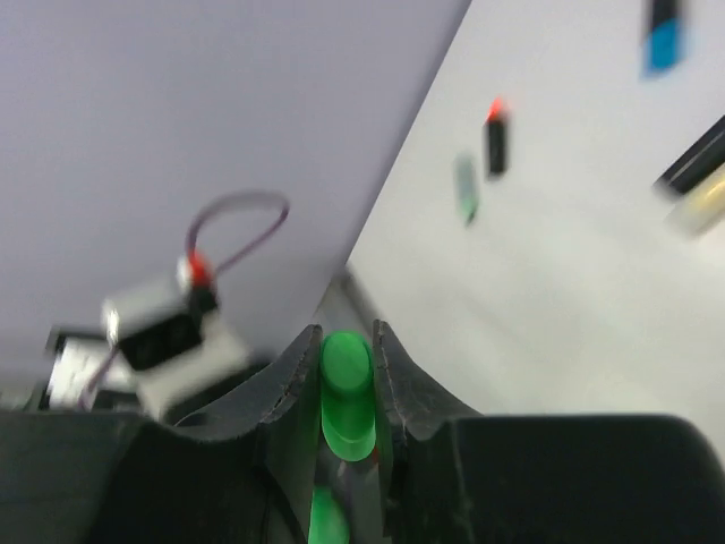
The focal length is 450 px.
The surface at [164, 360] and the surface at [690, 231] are 0.37 metres apart.
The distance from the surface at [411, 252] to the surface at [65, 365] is 0.43 metres.
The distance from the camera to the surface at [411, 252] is 0.63 metres.
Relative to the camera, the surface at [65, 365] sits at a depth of 0.45 metres.
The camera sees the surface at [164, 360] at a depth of 0.24 metres.
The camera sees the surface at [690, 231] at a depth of 0.33 metres.
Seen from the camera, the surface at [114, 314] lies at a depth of 0.22 metres.
